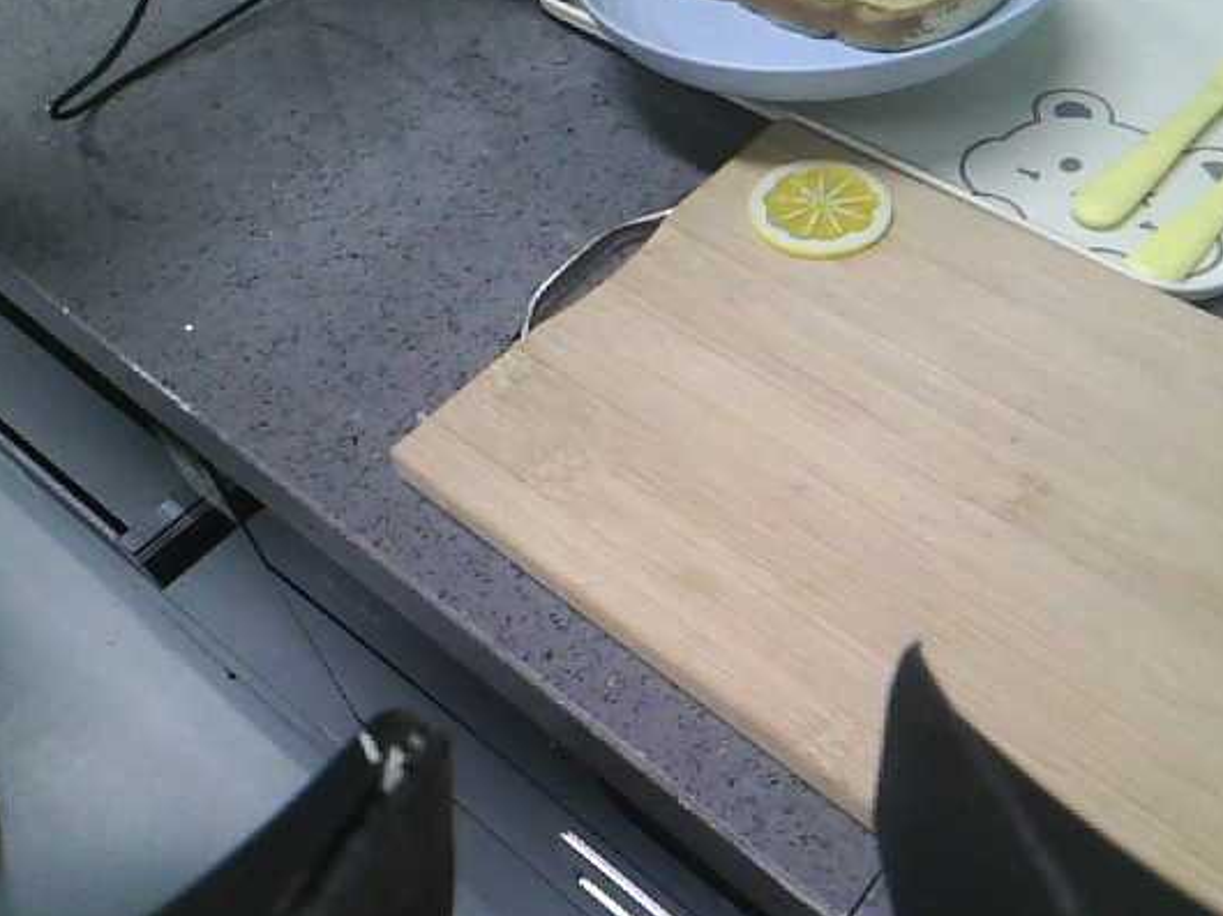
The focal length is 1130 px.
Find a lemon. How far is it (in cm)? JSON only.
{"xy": [818, 206], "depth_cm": 46.7}
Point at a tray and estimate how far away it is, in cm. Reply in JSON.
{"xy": [1007, 132], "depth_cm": 51.5}
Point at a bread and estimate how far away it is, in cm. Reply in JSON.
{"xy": [896, 5], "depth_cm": 48.1}
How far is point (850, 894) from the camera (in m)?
0.326
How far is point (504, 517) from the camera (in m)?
0.387
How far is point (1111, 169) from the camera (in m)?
0.486
